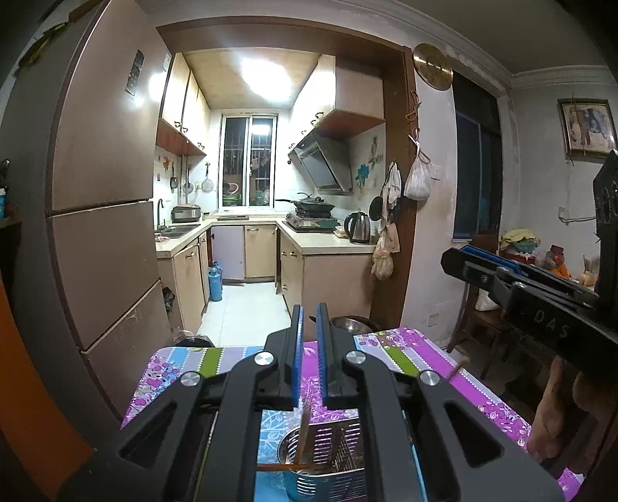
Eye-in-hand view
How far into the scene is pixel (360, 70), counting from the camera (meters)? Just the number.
1.203
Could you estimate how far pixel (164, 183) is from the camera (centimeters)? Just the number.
220.6
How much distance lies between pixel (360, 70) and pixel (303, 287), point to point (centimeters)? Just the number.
152.2
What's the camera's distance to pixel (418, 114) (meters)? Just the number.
1.082
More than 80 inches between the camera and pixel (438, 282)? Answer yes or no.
No.
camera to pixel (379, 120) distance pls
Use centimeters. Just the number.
135.8
